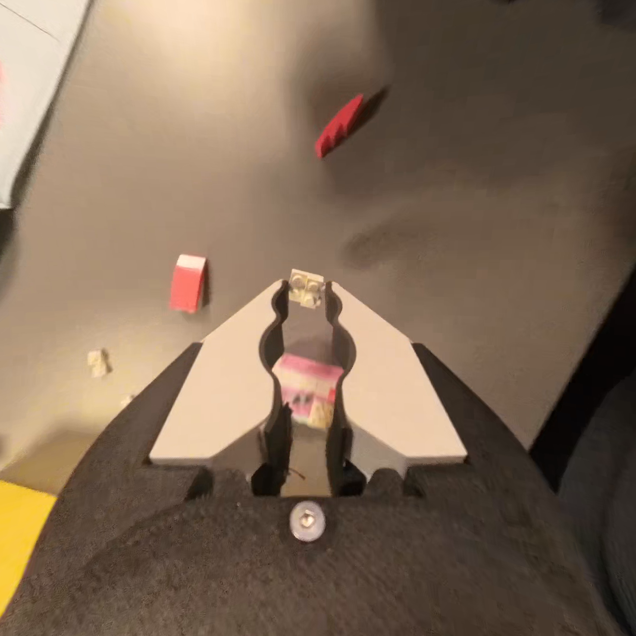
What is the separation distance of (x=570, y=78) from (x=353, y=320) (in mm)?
183

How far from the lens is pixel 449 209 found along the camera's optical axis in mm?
175

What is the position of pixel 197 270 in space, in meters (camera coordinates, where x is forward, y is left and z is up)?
(0.183, 0.074, 0.029)

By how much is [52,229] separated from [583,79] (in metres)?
0.318

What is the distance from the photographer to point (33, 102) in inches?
6.78

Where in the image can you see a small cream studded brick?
(307, 290)

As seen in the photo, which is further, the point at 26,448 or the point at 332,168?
the point at 26,448

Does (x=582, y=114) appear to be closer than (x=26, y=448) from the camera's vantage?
Yes

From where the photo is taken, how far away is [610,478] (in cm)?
23.0

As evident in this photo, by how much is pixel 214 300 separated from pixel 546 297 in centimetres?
20.2

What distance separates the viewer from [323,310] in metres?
0.189

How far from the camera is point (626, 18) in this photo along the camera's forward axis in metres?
0.155

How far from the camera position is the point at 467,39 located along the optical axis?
0.160m

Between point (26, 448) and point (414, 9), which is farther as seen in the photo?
point (26, 448)

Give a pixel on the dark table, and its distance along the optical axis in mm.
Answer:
(185, 152), 176 mm

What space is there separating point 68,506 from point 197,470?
0.023m

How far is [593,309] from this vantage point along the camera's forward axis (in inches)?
7.13

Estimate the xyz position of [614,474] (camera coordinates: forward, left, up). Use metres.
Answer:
(0.229, -0.220, -0.116)

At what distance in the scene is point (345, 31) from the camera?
6.37 inches
